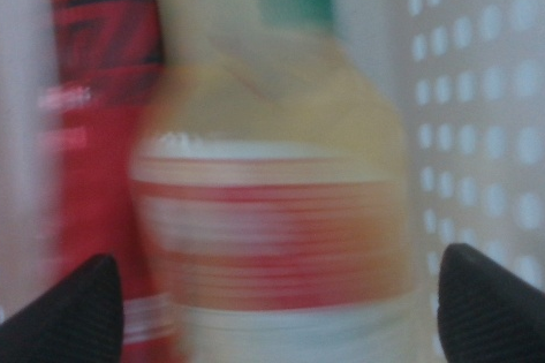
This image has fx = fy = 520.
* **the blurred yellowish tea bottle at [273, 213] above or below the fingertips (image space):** above
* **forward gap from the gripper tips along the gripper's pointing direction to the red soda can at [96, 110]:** 5.4 cm
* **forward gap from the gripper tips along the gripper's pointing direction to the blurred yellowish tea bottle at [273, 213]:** 4.9 cm
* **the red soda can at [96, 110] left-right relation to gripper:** left
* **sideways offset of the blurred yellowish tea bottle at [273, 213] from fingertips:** 0.1 cm to the left
